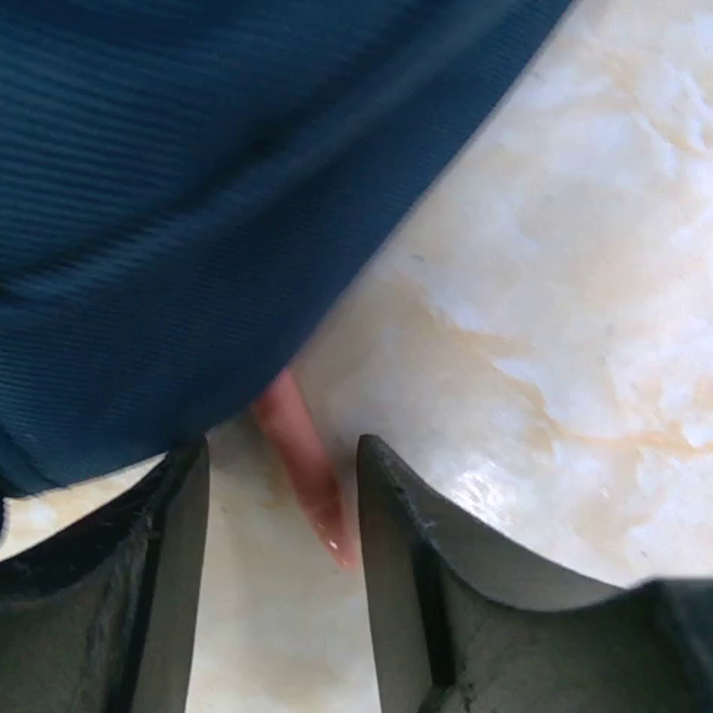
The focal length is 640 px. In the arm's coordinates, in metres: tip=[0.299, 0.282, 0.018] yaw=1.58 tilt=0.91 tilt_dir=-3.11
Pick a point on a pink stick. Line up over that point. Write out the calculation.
Pink stick: pixel (302, 459)
Going straight down, the gripper lands at: (284, 448)
Error right in the picture: about 0.005 m
Error up in the picture: about -0.003 m
Picture right, in the arm's axes = (cos(yaw), sin(yaw)) = (cos(1.58), sin(1.58)) = (-0.009, 1.000)
Picture up, in the arm's axes = (-sin(yaw), cos(yaw)) = (-1.000, -0.009)
Move = error right * picture right + error up * picture up = 0.005 * (-0.009, 1.000) + (-0.003) * (-1.000, -0.009) = (0.003, 0.005) m
New position = tip + move = (0.299, 0.282) + (0.003, 0.005) = (0.302, 0.287) m
Distance to move = sqrt(0.003^2 + 0.005^2) = 0.006 m
Lined up before the move (within 0.02 m)? 0.006 < 0.02, so yes
